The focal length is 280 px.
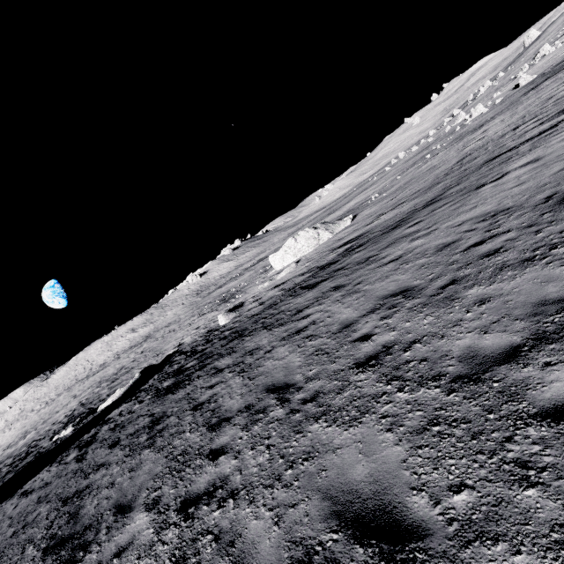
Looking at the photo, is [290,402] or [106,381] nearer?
[290,402]

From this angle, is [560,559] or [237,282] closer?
[560,559]

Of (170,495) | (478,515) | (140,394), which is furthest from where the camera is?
(140,394)

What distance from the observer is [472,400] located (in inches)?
142

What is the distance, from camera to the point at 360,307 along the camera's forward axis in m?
8.52

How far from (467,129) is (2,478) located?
5340 centimetres

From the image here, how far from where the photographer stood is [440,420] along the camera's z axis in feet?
11.9

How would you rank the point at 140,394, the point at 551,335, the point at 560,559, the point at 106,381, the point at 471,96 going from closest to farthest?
the point at 560,559 → the point at 551,335 → the point at 140,394 → the point at 106,381 → the point at 471,96

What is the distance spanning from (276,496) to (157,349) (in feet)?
109

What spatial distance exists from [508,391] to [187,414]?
327 inches

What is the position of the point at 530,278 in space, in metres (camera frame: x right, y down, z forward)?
(4.40, -0.05, 5.00)

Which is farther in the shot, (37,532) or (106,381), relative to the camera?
(106,381)

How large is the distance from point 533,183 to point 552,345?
8005 millimetres

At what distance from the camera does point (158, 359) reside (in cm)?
2620

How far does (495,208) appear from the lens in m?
9.05

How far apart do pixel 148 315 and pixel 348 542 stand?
279 ft

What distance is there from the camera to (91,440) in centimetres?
1252

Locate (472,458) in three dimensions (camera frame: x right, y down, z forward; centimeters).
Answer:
(203, 188, 300)

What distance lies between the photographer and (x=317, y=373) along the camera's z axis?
21.4 feet

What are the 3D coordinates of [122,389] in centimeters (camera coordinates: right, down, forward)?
(-1116, 747, 1967)

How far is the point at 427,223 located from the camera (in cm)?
1216

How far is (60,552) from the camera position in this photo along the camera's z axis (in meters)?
5.81

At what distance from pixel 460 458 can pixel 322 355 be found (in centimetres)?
421
